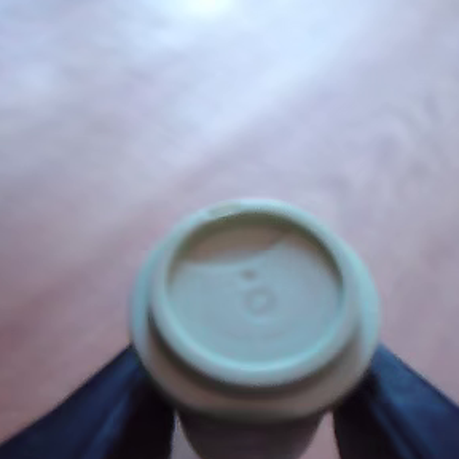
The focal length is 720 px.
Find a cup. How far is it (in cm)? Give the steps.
Position in the image: (255, 305)
Endpoints: (178, 413), (326, 226)
Size in the image = sqrt((326 - 178)^2 + (413 - 226)^2) = 238 px
Real size ≈ 3.3 cm
Distance from the camera = focal length * real size / size in the image = 720 * 3.3 / 238 = 10.0 cm
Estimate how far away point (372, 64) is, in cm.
39.0
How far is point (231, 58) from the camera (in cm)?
39.1
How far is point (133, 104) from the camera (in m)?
0.36
